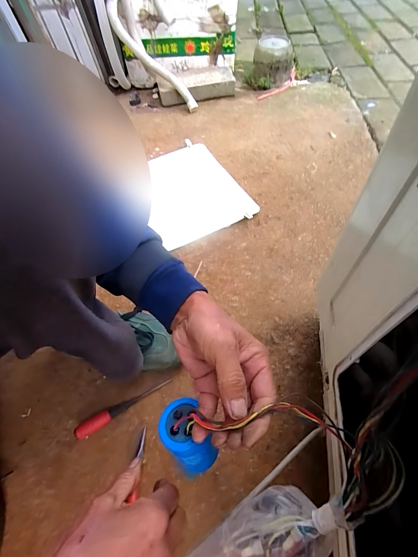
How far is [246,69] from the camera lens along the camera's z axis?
3.975 ft

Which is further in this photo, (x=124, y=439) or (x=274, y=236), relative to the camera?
(x=274, y=236)

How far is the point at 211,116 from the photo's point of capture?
1061mm

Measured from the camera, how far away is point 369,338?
0.248 meters

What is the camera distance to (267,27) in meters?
1.540

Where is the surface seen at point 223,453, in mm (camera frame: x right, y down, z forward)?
(25, 279, 442)

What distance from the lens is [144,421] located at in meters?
0.478

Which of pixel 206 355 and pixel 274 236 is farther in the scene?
pixel 274 236

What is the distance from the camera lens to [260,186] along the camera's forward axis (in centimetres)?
81.7

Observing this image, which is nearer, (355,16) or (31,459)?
(31,459)

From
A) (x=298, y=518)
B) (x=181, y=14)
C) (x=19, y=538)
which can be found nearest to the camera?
(x=298, y=518)

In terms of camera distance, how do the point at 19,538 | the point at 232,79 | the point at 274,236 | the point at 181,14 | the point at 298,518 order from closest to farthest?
the point at 298,518 → the point at 19,538 → the point at 274,236 → the point at 181,14 → the point at 232,79

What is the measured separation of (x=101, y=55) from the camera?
1126 mm

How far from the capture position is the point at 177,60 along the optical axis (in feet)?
3.663

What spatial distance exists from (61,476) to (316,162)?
3.236ft

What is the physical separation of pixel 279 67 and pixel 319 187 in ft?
2.370

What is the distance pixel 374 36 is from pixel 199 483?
6.639ft

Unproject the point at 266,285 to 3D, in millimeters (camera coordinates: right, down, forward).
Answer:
(131, 16, 613)

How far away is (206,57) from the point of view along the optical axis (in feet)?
3.672

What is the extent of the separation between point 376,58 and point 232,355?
160.0cm

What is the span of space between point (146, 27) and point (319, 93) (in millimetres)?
711

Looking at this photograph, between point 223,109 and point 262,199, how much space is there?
1.784ft

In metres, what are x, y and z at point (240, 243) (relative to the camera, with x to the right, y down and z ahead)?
(0.083, -0.089, 0.688)
